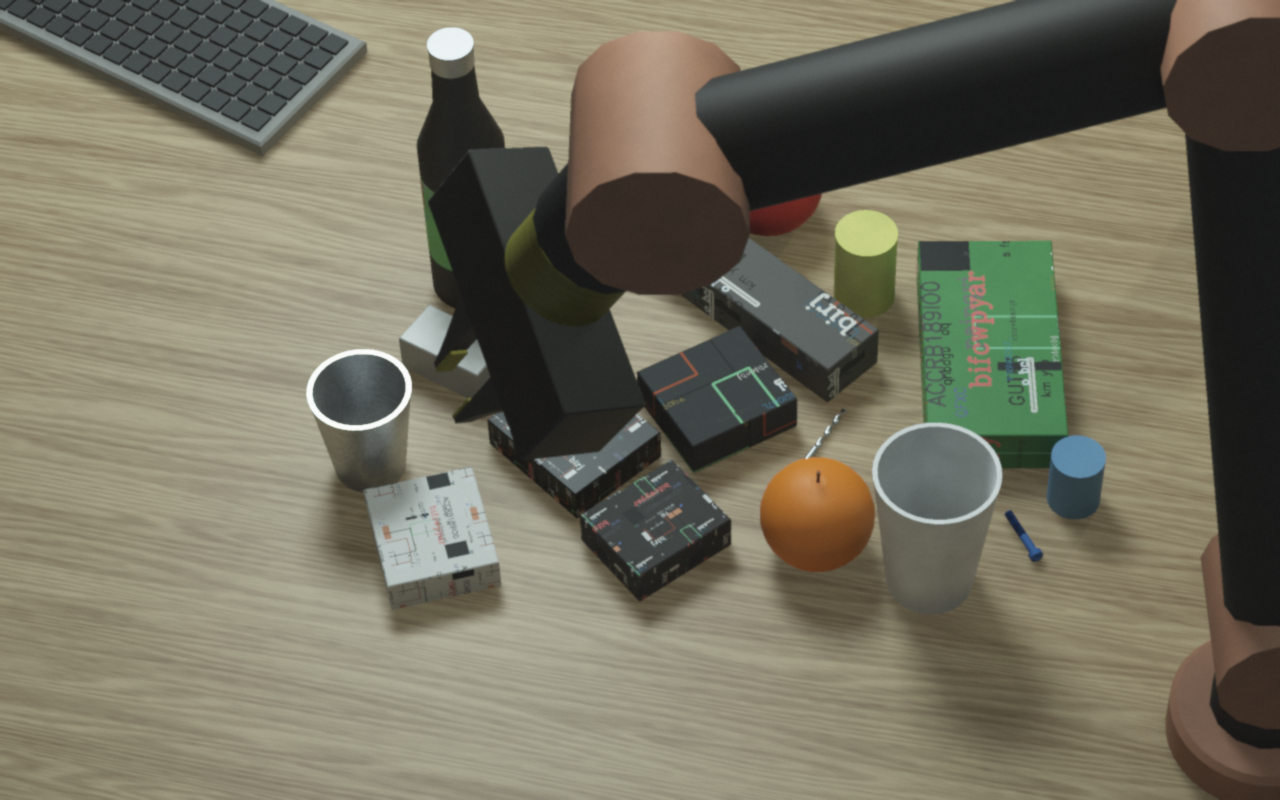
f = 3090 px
Estimate how far from the lens the box at (992, 345) is. Give it in cm. A rough figure will do.
about 210 centimeters
Seen from the camera, which is farther off, pixel (800, 506) or pixel (278, 103)?
pixel (278, 103)
I'd like the distance from the camera to pixel (926, 396). Give it in cm. A rough figure will do.
about 208 centimeters
Distance of the box at (992, 345) relative to the cup at (363, 416)? Give it in cm. A rough figure will do.
about 43 centimeters
